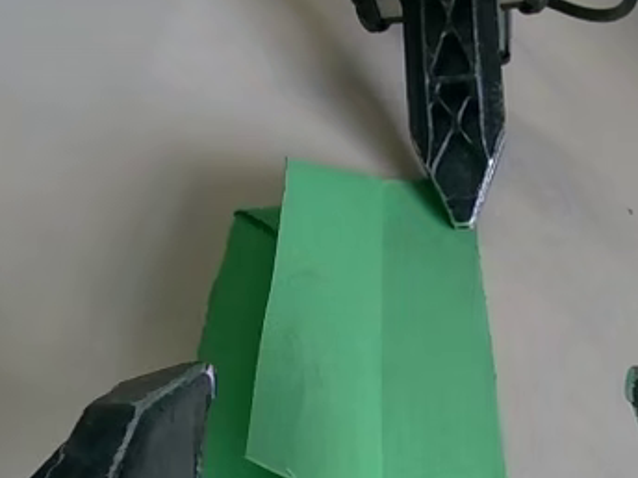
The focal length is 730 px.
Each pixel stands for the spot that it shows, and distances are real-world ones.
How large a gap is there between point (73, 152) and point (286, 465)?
3.39 inches

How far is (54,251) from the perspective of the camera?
0.15 meters

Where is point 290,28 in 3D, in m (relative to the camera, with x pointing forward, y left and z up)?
(0.246, 0.009, 0.069)

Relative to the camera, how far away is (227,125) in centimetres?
19.9

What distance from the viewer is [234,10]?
236mm

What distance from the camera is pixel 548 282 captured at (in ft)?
0.75

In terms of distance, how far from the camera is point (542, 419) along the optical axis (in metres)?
0.19

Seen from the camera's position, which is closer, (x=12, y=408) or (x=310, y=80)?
(x=12, y=408)

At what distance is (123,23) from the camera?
20.2 cm

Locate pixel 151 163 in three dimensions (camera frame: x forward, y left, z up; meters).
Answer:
(0.176, 0.039, 0.017)

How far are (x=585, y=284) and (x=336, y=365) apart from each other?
127mm

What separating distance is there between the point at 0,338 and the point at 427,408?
9.1 cm

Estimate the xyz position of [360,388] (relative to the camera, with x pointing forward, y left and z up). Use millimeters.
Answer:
(151, -9, -32)

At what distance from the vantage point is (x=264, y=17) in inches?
9.53

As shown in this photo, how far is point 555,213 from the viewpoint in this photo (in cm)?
25.8

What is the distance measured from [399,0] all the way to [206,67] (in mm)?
62

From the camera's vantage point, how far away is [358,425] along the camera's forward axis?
0.14 meters

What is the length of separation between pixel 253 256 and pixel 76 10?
0.08m

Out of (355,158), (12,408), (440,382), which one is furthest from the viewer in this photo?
(355,158)

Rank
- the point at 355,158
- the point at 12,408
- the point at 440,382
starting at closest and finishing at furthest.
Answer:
the point at 12,408, the point at 440,382, the point at 355,158

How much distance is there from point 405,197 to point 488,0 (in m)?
0.06

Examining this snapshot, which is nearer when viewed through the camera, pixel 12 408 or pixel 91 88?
pixel 12 408

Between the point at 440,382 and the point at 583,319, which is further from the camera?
the point at 583,319
